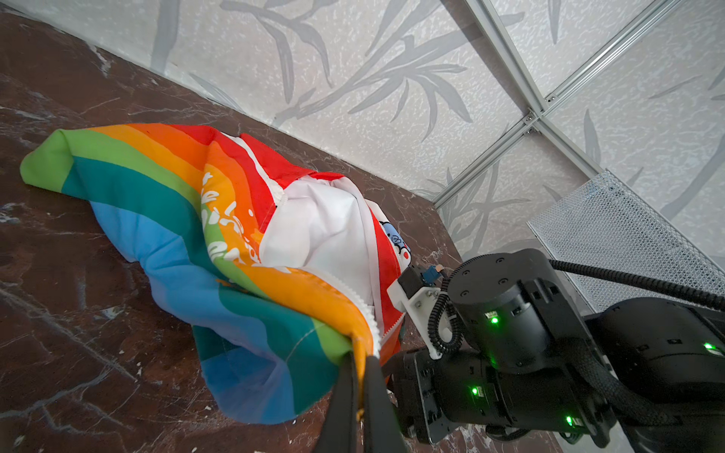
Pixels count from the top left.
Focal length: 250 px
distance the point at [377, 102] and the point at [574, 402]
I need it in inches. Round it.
23 in
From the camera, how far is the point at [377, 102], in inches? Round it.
23 in
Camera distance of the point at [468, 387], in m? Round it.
0.20 m
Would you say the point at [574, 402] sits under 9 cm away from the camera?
no
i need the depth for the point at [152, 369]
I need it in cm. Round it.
21 cm
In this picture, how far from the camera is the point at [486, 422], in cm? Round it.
20 cm
